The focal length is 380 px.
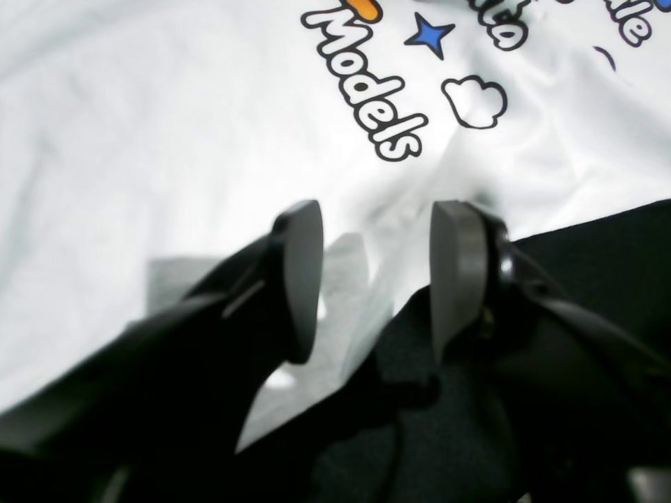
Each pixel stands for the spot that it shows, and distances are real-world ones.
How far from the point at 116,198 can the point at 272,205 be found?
0.068 m

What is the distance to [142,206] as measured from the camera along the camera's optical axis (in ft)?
0.596

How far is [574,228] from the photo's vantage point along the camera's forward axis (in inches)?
7.04

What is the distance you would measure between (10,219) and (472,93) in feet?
0.735

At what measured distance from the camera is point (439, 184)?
183 millimetres

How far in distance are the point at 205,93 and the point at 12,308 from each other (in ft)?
0.413

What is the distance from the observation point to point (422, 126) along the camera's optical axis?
18.9 cm

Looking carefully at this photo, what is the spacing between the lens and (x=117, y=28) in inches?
7.80

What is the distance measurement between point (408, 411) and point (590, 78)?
200 millimetres

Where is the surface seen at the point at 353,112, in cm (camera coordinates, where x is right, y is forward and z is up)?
(1.0, 19.0, 6.9)

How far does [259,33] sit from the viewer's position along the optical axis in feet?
0.650

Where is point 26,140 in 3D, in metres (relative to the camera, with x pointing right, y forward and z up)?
(-0.139, 0.191, 0.050)

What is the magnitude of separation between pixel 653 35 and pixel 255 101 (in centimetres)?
23.5

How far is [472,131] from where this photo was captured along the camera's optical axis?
187 mm

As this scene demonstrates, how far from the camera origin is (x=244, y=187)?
0.596 feet

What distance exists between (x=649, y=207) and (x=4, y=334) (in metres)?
0.311

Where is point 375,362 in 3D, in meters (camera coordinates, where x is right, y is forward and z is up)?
(0.018, 0.168, -0.050)

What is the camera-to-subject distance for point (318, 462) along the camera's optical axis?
0.161 meters
